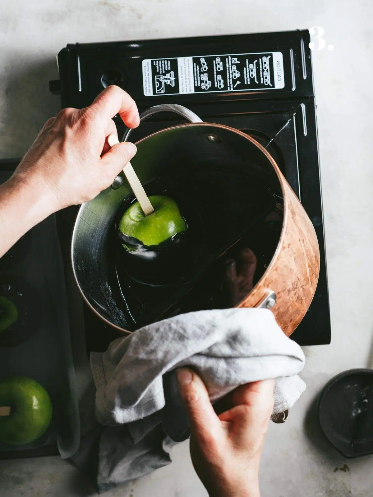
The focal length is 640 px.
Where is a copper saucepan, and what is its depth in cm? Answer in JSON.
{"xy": [200, 154], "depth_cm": 72.0}
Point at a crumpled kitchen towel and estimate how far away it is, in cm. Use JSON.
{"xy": [155, 382], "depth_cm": 60.6}
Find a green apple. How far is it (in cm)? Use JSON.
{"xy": [153, 221], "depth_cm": 69.3}
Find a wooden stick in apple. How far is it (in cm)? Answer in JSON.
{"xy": [134, 181], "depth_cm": 64.9}
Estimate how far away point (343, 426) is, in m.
0.810
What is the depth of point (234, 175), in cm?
74.0
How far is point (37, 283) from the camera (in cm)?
81.9
